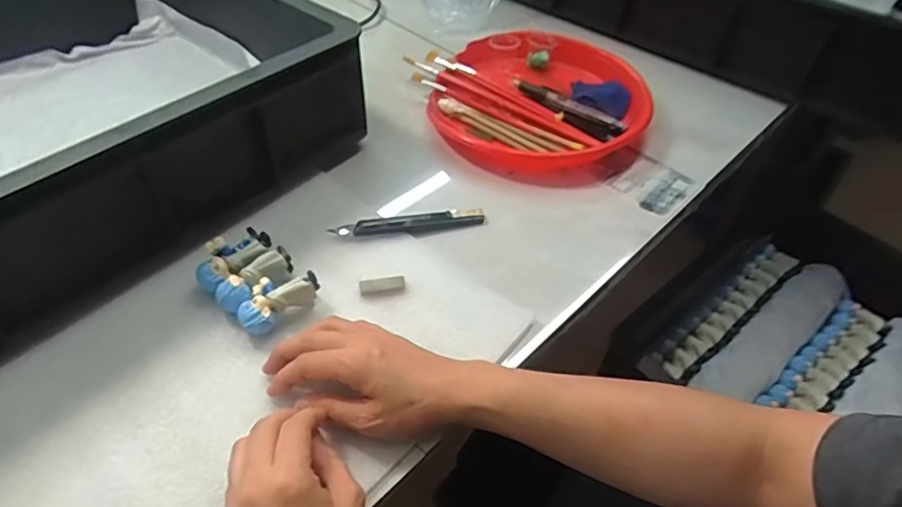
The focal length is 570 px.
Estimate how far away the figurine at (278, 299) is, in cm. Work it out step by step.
Edge pixels: (240, 325), (317, 279)
Real size ≈ 6.9 cm
Size in the image = √((317 − 240)² + (325 − 279)²) = 90 px
Depth = focal length × real size / size in the image = 570 × 6.9 / 90 = 43.7 cm
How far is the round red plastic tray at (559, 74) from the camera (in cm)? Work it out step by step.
Edge pixels: (426, 108), (654, 108)
Real size ≈ 26.2 cm
Size in the image = 654 − 426 = 228 px
Depth = focal length × real size / size in the image = 570 × 26.2 / 228 = 65.5 cm
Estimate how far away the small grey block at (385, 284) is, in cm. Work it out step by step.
Edge pixels: (358, 288), (405, 282)
Real size ≈ 3.9 cm
Size in the image = √((405 − 358)² + (288 − 282)²) = 47 px
Depth = focal length × real size / size in the image = 570 × 3.9 / 47 = 47.3 cm
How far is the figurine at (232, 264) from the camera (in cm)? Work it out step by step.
Edge pixels: (199, 284), (264, 232)
Real size ≈ 6.7 cm
Size in the image = √((264 − 199)² + (284 − 232)²) = 83 px
Depth = focal length × real size / size in the image = 570 × 6.7 / 83 = 46.0 cm
